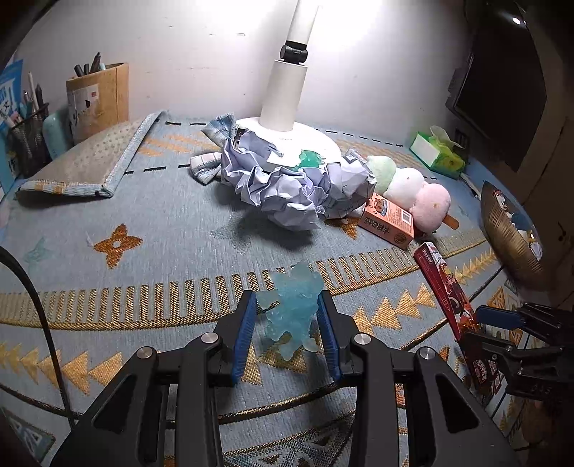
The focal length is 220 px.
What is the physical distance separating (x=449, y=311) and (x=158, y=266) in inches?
9.62

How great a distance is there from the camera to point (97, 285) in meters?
0.109

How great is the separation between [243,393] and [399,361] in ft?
0.263

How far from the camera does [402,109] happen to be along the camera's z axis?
0.381 metres

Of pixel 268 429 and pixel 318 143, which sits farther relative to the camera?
pixel 318 143

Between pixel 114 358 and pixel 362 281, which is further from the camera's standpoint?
pixel 362 281

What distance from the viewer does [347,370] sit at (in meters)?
0.063

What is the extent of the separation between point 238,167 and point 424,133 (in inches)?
20.94

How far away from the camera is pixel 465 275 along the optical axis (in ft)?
0.648

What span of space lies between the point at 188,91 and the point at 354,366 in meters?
0.370

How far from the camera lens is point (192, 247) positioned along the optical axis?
15.0 cm

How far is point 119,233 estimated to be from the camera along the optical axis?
0.141m

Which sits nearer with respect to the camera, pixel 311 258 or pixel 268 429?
pixel 268 429

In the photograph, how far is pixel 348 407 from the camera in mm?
98

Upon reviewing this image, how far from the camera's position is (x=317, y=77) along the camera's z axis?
11.82 inches

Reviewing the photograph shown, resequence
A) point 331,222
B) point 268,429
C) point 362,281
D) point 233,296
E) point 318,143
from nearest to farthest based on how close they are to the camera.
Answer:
point 268,429 < point 233,296 < point 362,281 < point 331,222 < point 318,143

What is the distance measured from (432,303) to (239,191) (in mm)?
197

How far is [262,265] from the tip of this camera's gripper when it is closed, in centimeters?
3.2

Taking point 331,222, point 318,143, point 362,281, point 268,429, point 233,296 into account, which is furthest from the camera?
point 318,143

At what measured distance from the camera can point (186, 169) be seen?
210mm

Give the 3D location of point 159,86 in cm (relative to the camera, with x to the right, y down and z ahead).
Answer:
(-18.7, -22.8, 23.0)

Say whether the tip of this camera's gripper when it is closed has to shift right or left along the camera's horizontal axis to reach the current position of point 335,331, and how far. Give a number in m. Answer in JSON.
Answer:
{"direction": "right", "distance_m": 0.020}

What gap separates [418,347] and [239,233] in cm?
16.6

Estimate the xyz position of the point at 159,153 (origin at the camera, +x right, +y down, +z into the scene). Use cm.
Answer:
(-15.1, -10.3, 22.1)

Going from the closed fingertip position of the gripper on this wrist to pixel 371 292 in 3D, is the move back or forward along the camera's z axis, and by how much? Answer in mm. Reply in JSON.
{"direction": "forward", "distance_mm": 27}

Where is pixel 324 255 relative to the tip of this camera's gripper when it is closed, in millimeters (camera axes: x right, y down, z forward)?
(32, -22, 42)

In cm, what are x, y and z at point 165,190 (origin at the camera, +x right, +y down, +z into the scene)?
(-11.2, -4.6, 18.3)
